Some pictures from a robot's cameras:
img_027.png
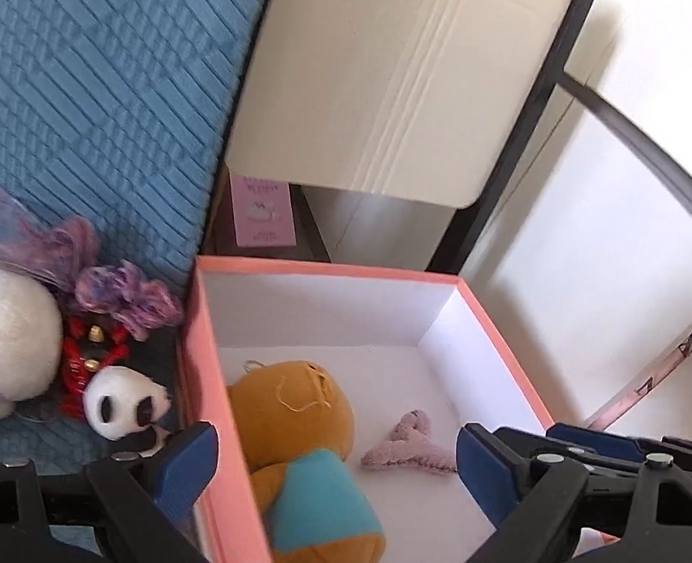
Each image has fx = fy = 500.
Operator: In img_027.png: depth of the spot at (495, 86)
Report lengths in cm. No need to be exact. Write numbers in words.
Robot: forty-eight centimetres
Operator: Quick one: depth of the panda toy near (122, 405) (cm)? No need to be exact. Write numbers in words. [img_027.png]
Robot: thirty-three centimetres
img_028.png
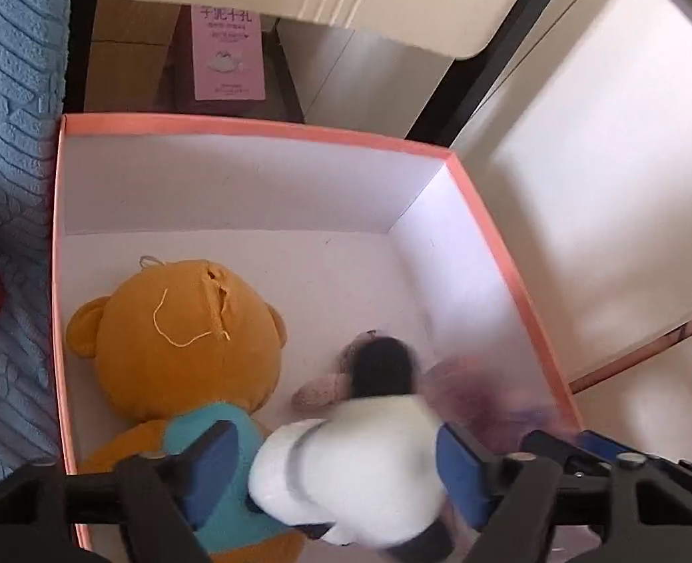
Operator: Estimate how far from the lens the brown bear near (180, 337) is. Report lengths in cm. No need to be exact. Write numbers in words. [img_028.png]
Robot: twenty-five centimetres
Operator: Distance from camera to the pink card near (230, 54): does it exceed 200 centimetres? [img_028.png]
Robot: no
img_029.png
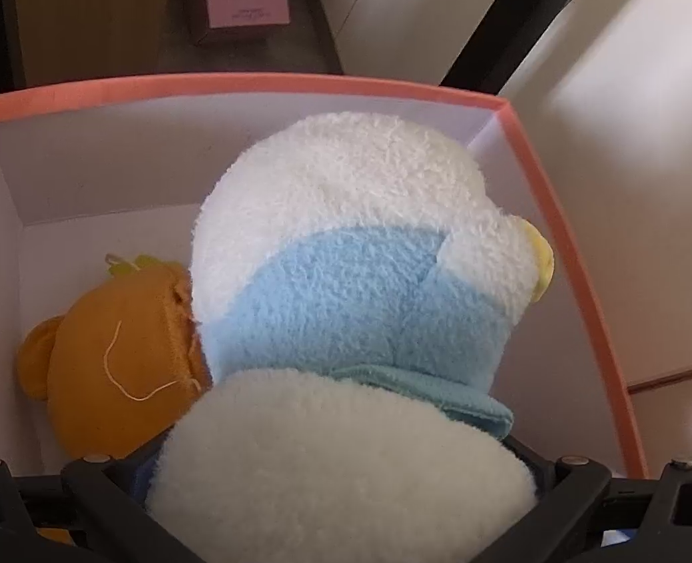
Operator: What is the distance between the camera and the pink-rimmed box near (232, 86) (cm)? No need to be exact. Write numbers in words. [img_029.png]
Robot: twenty-three centimetres
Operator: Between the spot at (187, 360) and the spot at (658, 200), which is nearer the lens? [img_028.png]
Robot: the spot at (187, 360)
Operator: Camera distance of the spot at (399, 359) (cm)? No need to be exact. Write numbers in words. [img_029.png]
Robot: ten centimetres
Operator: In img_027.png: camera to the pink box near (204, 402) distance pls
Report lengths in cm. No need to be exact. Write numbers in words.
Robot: thirty-eight centimetres
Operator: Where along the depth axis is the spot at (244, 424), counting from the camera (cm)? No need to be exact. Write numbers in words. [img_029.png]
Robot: nine centimetres
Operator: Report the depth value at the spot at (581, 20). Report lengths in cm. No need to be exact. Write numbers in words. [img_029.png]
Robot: thirty-nine centimetres
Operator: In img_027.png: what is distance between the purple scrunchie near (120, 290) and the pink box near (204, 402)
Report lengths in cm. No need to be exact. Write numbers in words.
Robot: eleven centimetres
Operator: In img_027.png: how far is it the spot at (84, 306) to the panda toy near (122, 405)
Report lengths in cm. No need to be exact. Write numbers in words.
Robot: nine centimetres
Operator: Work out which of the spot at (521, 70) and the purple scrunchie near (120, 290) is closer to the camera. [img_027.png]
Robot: the purple scrunchie near (120, 290)
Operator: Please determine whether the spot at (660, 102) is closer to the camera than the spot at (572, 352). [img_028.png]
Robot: yes
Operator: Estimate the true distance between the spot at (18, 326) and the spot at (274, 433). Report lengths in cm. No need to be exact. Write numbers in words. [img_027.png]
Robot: twenty-two centimetres
